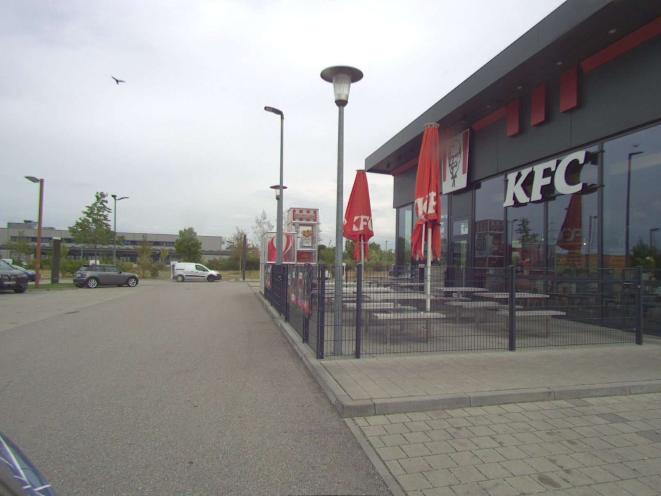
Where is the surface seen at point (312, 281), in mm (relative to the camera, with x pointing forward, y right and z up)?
(6110, -265, -476)

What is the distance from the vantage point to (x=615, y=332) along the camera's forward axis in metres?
8.13

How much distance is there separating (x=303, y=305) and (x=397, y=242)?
1434 centimetres

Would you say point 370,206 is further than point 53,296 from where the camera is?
No

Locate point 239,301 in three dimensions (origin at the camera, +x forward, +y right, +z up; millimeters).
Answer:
(16110, -3523, -2013)

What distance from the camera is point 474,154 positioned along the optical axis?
13755 millimetres

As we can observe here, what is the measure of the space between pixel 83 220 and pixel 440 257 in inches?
1087

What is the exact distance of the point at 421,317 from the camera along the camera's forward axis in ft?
34.1

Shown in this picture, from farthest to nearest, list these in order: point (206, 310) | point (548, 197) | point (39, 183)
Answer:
point (39, 183) > point (206, 310) > point (548, 197)

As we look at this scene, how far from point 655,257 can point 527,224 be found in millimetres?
13088

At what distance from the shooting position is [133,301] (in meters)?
16.7

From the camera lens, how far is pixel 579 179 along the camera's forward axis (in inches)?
387

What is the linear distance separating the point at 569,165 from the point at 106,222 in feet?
94.9

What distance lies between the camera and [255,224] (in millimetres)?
61833

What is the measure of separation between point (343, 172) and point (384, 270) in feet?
208

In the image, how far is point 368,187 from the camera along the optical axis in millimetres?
13078

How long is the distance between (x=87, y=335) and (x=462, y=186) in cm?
1173

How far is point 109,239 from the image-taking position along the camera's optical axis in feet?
96.8

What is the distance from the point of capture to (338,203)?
5939 millimetres

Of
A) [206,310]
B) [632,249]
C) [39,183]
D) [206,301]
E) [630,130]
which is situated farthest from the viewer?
[632,249]

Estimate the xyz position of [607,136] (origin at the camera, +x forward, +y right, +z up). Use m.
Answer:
(8.95, 6.08, 2.38)

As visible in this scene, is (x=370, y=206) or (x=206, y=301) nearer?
(x=370, y=206)
